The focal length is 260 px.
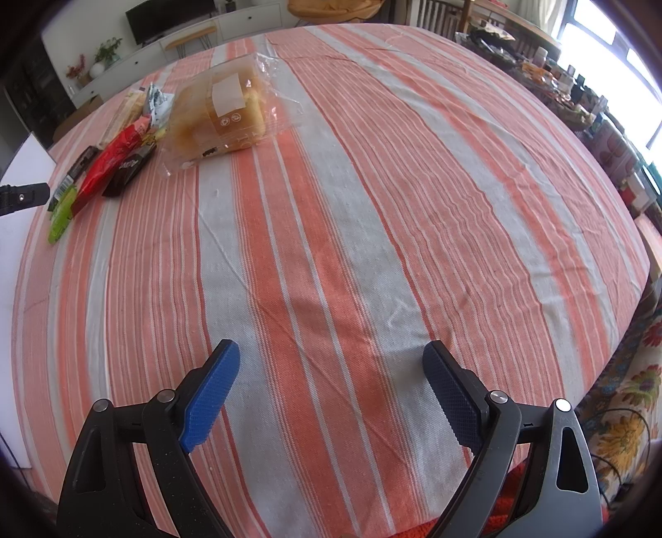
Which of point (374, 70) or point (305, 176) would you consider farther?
point (374, 70)

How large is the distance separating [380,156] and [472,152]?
8.4 centimetres

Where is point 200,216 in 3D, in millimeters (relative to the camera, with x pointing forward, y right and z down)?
(148, -82, -37)

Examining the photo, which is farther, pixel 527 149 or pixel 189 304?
pixel 527 149

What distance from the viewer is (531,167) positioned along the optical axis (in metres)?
0.167

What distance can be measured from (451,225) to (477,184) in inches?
2.03

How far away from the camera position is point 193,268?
13.4 cm

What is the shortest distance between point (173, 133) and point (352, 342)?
0.588 feet

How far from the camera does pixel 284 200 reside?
0.492ft

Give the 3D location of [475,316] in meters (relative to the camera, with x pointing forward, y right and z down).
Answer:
(0.118, 0.079, 0.023)

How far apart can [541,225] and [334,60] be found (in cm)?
30.4

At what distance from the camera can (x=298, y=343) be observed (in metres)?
0.117

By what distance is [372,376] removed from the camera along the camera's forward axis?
11.0 centimetres

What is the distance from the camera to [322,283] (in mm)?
129

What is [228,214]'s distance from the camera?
0.482 ft

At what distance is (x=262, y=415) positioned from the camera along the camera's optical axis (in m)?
0.103

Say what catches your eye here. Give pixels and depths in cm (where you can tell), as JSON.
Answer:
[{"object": "floral cushion", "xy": [621, 421]}, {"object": "bread", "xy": [223, 116], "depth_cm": 13.3}]

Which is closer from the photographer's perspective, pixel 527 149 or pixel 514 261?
pixel 514 261
